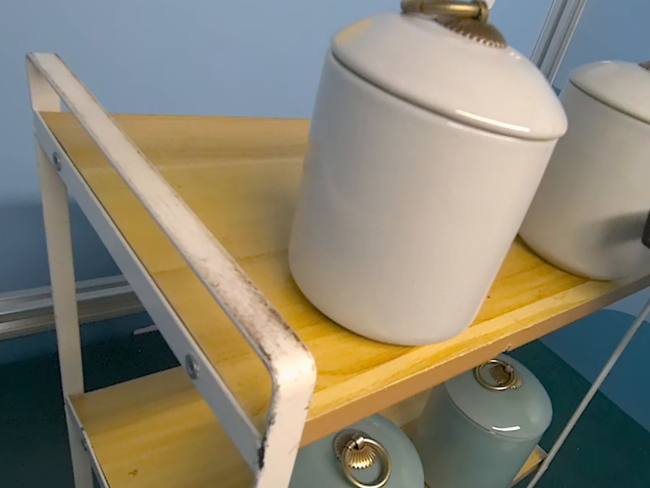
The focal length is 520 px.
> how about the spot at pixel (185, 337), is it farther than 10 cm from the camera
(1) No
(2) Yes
(2)
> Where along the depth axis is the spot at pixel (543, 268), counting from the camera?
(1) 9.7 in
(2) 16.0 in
(1)
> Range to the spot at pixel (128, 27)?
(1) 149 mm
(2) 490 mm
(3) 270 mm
(2)
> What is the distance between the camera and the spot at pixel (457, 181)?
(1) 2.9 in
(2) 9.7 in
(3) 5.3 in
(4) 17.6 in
(3)
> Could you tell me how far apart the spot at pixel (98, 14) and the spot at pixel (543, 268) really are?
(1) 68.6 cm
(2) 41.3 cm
(2)
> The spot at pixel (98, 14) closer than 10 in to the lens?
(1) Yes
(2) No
(2)
